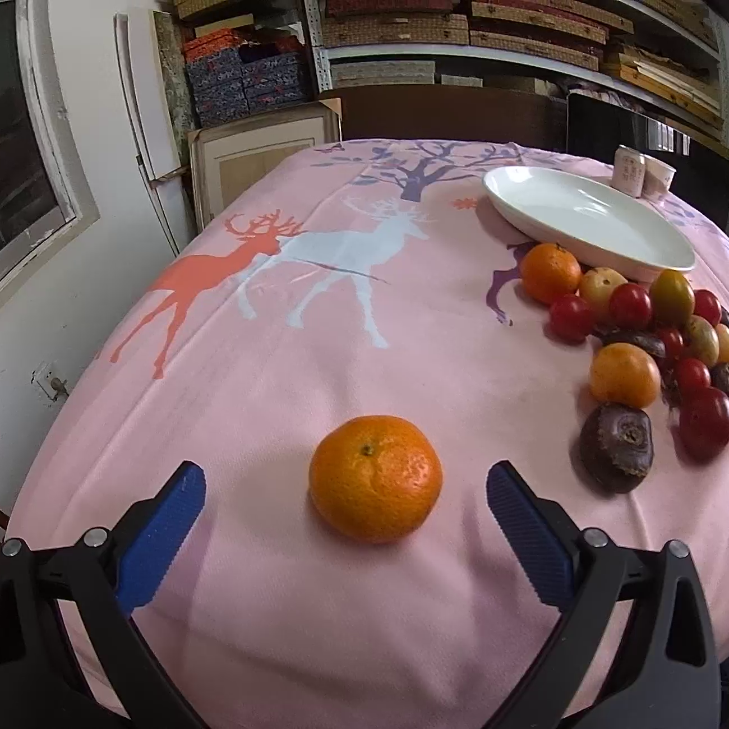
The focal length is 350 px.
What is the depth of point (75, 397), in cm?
17.9
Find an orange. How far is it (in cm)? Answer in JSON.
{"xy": [376, 476], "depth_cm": 10.3}
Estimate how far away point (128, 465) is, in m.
0.142
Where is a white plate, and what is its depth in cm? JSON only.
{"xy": [600, 224], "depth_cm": 29.2}
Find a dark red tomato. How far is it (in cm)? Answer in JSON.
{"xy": [572, 320], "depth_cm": 17.3}
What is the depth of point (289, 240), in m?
0.295
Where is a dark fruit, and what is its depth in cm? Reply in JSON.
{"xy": [616, 436], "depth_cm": 11.4}
